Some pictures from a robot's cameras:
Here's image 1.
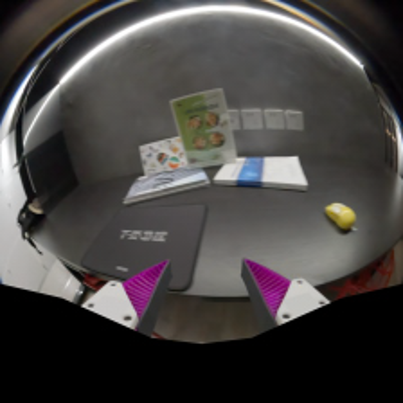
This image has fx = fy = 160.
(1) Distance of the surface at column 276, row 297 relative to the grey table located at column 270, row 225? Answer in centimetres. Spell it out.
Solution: twenty-six centimetres
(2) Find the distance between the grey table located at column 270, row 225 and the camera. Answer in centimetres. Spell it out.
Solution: thirty-two centimetres
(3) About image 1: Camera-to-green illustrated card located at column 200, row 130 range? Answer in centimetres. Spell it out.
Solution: fifty-eight centimetres
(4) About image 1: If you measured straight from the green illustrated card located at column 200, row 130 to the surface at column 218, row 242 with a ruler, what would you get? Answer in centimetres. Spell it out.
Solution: forty-five centimetres
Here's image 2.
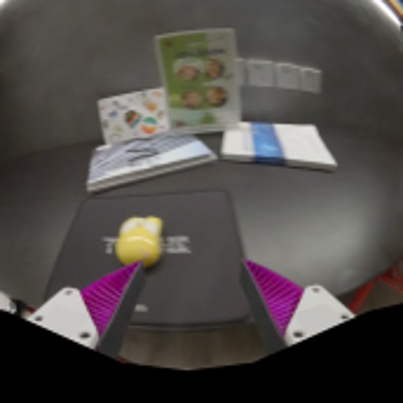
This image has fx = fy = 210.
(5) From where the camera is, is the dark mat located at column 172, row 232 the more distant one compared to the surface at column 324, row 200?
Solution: no
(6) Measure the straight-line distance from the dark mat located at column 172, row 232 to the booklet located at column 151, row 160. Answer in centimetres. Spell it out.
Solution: twenty-three centimetres
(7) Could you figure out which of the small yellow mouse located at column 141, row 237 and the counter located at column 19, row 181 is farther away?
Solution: the counter
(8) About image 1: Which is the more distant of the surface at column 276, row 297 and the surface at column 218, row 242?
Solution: the surface at column 218, row 242
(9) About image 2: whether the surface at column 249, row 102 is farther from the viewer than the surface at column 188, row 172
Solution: yes
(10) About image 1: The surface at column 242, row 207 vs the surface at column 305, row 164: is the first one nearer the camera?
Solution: yes
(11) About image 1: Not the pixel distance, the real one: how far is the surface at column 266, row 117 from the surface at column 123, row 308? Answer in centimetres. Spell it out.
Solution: seventy-three centimetres
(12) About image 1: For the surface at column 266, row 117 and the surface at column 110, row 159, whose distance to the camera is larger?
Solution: the surface at column 110, row 159
